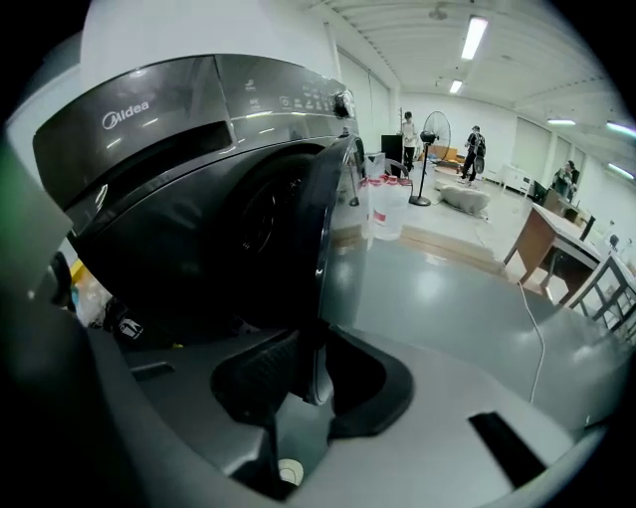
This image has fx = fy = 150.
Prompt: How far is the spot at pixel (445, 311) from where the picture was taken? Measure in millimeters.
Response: 604 millimeters

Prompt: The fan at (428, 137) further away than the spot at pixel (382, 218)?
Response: yes

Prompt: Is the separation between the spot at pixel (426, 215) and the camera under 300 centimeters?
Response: yes

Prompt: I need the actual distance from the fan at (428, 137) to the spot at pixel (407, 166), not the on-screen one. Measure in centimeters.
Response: 215.4 centimeters

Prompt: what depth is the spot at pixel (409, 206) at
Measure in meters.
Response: 2.138 meters

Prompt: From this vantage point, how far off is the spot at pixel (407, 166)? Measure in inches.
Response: 133.5 inches

